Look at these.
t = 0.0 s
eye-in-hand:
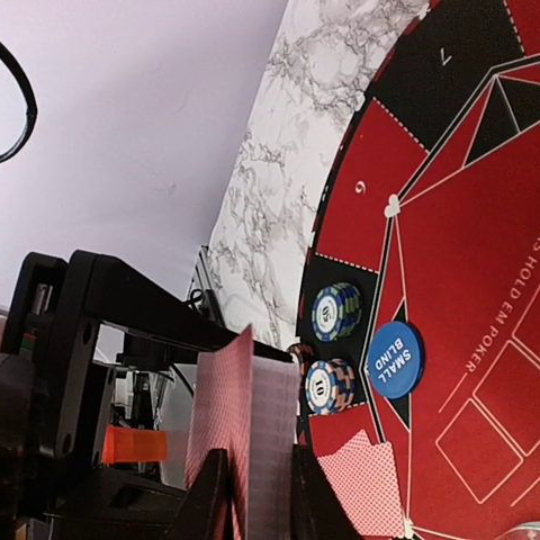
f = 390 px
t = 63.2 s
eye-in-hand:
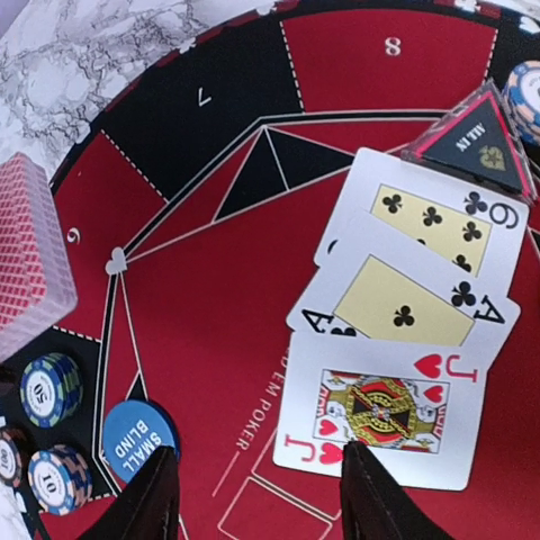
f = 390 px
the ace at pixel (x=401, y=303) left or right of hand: Right.
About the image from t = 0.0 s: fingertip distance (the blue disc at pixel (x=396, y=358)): 15.4 cm.
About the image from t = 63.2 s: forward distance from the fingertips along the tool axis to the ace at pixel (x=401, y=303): 7.5 cm.
